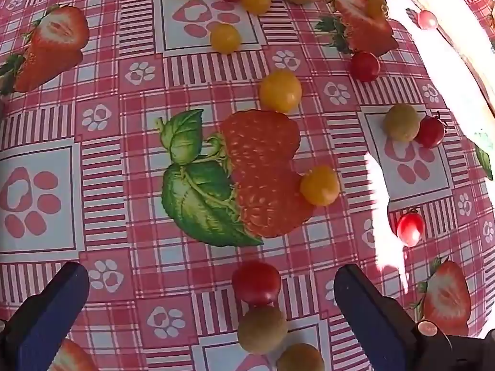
Check whether the width of the red tomato at 256,282 is under 0.04 meters.
yep
Tell me the distance from the viewpoint to the olive-green tomato at 262,329. I need it in metres. Just the number.
0.12
Camera-wise, the tabletop at 130,121 or the red tomato at 256,282, which is closer?
red tomato
